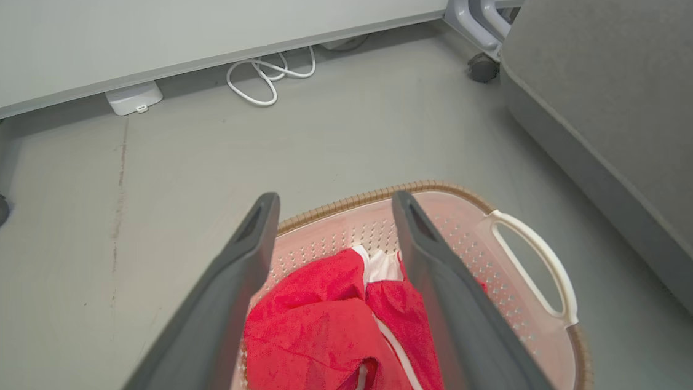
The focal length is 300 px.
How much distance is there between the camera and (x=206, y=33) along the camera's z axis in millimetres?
511

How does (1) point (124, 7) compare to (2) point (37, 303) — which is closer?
(2) point (37, 303)

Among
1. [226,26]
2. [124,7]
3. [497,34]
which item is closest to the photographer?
[124,7]

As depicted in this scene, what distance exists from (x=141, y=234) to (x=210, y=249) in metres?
0.112

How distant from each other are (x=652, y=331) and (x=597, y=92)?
33.1 cm

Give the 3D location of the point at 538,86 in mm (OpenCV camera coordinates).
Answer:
(295, -166, 445)

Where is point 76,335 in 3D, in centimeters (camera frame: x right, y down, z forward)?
(-34.0, 17.8, 37.0)

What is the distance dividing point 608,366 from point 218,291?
1.664 ft

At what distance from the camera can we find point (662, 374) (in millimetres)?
365

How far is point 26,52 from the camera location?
42.1cm

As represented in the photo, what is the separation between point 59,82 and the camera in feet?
1.560

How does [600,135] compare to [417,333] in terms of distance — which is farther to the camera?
[600,135]

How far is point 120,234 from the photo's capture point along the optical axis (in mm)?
443

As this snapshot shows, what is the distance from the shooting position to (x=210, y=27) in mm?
508

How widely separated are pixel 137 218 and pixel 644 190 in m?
0.693

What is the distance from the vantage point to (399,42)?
0.729 m

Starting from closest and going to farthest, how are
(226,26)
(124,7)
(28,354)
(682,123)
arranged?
(682,123), (28,354), (124,7), (226,26)

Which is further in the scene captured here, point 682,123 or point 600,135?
point 600,135

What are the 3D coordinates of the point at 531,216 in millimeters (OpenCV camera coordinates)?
(300, 34, 484)

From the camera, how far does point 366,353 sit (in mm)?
247

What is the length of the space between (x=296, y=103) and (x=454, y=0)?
435mm

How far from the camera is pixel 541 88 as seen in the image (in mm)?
442

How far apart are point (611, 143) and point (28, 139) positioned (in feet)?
3.124
